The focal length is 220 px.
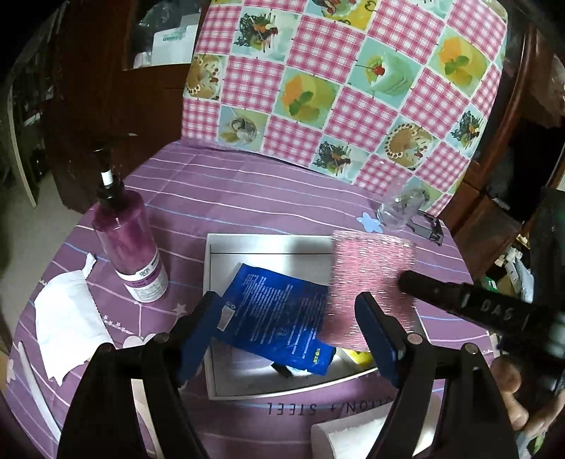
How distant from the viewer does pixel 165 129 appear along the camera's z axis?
48.8 centimetres

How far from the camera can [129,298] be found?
0.693ft

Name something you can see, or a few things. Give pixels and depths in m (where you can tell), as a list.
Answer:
- white open box [261, 243]: 0.295 m
- blue foil pouch [275, 314]: 0.215 m
- yellow packet [356, 355]
- clear glass jar [398, 208]
- white roll [356, 438]
- pink glittery sponge [367, 282]: 0.166 m

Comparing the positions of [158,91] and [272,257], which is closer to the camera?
[272,257]

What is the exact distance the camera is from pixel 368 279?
0.167 meters

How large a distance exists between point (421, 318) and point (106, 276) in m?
0.482

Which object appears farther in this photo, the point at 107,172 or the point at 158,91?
the point at 158,91

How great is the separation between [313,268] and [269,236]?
0.081 metres

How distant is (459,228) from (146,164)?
36.76 inches

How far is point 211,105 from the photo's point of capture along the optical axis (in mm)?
423

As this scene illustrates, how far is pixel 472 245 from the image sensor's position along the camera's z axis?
590 mm

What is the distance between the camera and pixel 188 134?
48.6 cm

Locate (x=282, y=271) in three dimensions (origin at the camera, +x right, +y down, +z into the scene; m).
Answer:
(-0.007, 0.049, 0.299)

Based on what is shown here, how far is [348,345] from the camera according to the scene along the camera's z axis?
0.154m

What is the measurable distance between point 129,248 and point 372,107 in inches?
18.22

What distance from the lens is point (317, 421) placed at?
0.542 feet

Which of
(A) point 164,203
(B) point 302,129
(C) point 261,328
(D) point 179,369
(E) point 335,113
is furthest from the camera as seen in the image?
(B) point 302,129

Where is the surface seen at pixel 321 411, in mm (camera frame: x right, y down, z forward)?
(37, 188, 175)
